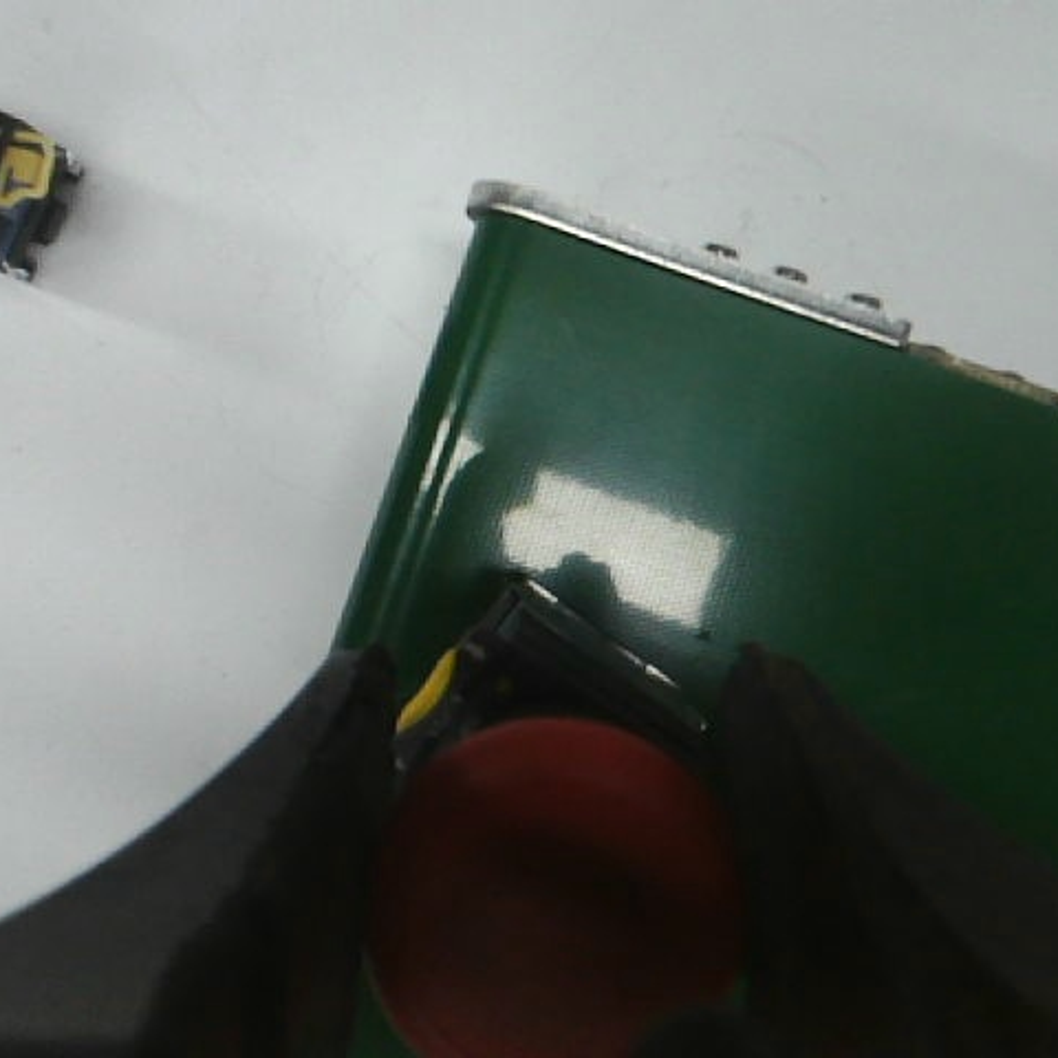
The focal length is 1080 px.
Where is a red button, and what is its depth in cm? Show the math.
Position in the image: (554, 898)
Endpoints: (375, 888), (737, 888)
Apparent span = 737 - 375 = 362 px
True span ≈ 3.7 cm
Distance from the camera = focal length · true span / apparent span = 1080 · 3.7 / 362 = 11.0 cm
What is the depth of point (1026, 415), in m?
0.20
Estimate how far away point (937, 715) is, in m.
0.19
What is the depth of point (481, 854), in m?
0.11
